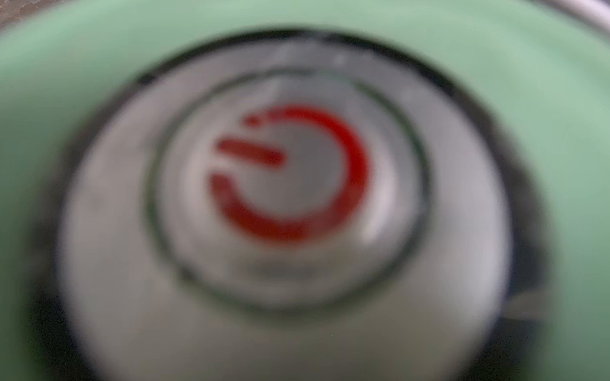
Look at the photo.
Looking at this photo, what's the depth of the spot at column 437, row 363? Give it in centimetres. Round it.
10 centimetres
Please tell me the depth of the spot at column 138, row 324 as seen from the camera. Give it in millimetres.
75 millimetres
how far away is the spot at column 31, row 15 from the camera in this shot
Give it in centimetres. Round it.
23 centimetres
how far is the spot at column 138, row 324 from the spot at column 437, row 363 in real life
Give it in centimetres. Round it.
8 centimetres
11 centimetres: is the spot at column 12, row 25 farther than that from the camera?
yes
